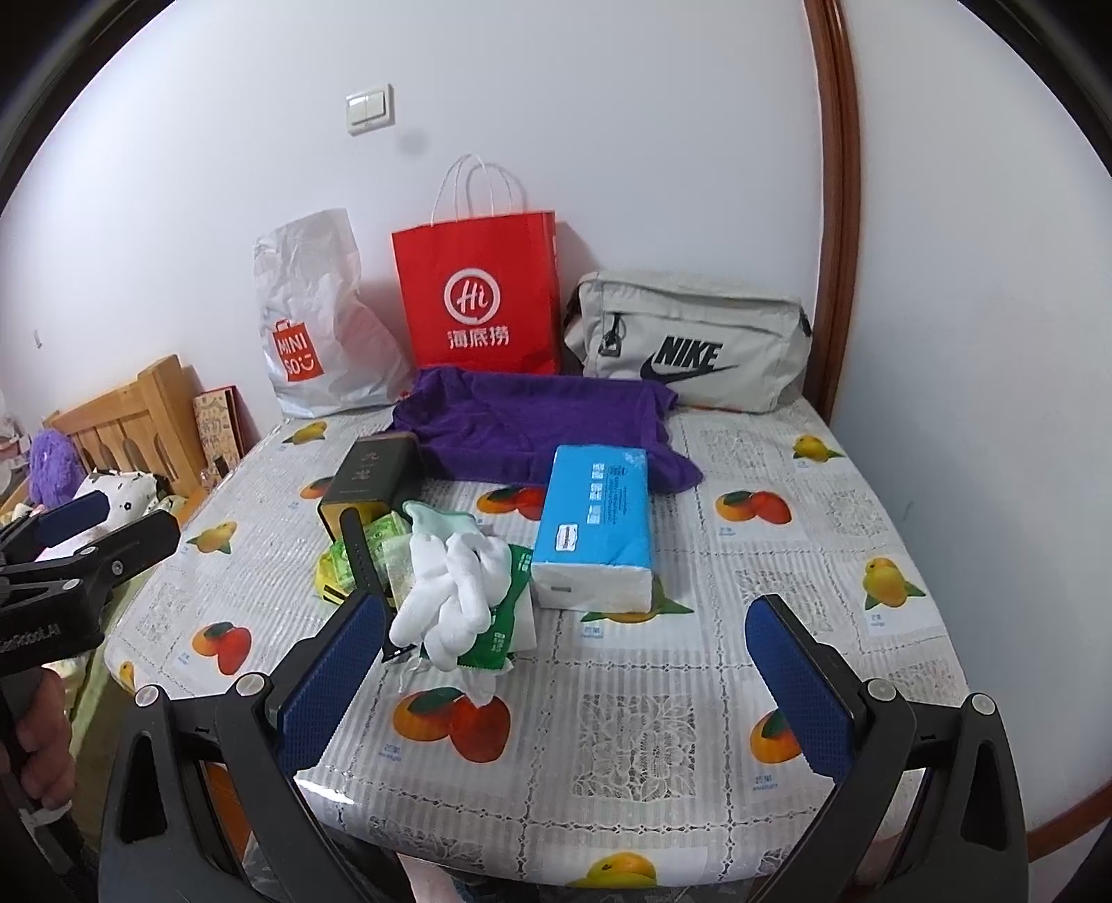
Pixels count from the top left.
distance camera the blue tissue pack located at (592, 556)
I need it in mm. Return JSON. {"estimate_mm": 299}
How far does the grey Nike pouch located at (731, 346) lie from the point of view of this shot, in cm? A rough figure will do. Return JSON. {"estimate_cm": 55}
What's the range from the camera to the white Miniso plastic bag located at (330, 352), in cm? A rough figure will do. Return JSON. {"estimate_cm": 54}
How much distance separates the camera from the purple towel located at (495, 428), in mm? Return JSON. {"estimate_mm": 555}
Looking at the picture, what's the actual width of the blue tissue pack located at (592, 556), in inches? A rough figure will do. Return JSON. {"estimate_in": 3}
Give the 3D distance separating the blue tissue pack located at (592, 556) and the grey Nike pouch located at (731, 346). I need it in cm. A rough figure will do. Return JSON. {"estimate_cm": 40}
